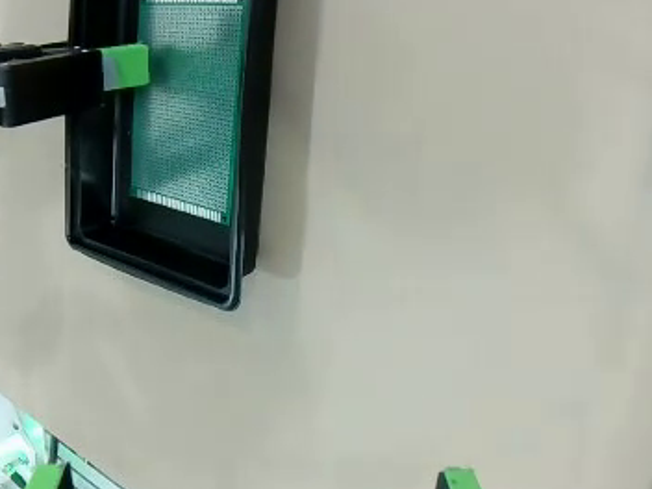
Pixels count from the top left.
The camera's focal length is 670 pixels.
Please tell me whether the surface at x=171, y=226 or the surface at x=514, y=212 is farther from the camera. the surface at x=171, y=226
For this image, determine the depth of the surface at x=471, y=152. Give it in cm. about 26.2 centimeters
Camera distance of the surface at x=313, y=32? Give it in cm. about 29.4 centimeters
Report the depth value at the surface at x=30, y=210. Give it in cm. about 46.1 centimeters
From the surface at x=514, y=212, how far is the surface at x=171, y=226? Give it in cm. about 19.8 centimeters
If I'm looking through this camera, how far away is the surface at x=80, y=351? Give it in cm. about 45.3 centimeters
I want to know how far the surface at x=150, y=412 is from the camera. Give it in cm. about 41.8 centimeters
